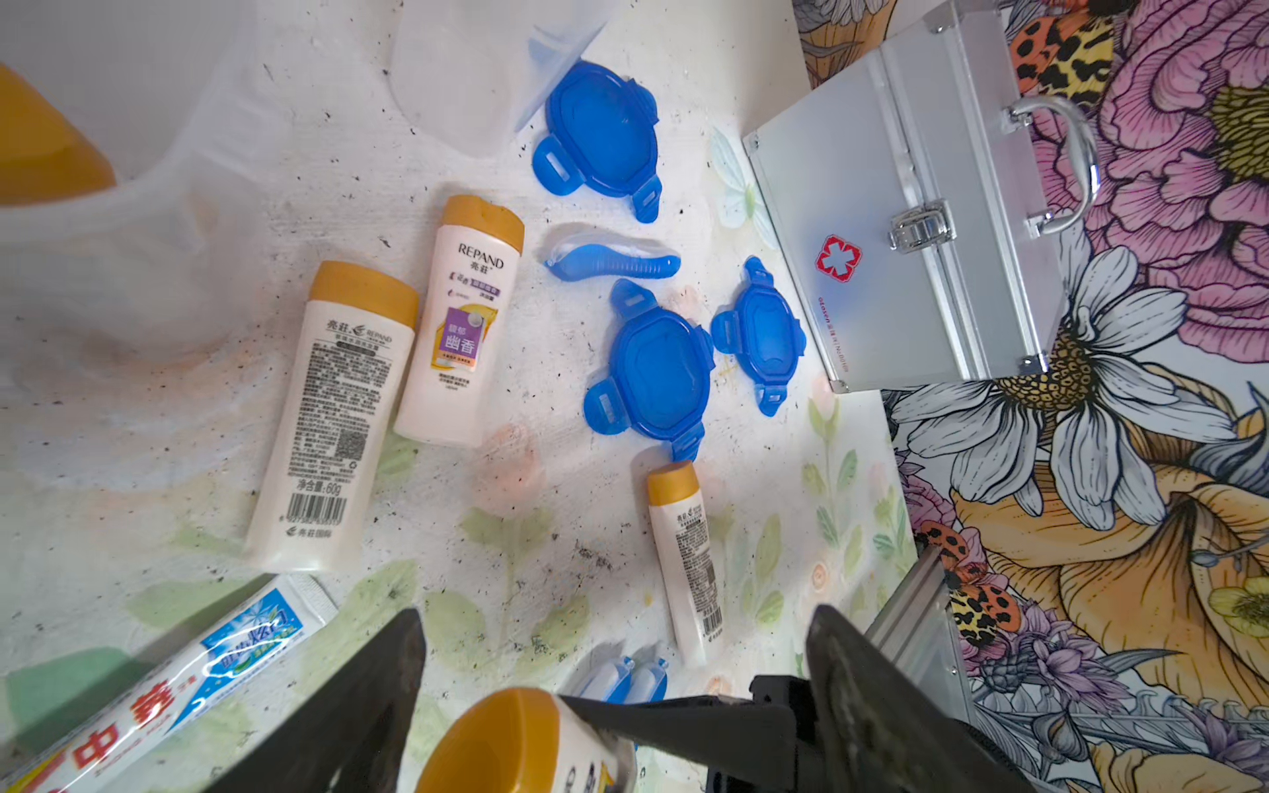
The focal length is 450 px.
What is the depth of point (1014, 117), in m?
0.335
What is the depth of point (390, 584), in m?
0.208
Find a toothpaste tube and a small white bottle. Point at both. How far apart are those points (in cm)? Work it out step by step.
Toothpaste tube: pixel (288, 609), depth ≈ 18.0 cm
Small white bottle: pixel (676, 507), depth ≈ 28.8 cm
Offset across the image ≈ 17.1 cm
Depth offset = 28.8 − 18.0 = 10.8 cm
Total distance = √(offset across the image² + depth offset²) = √(17.1² + 10.8²) = 20.2 cm
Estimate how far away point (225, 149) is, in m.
0.189
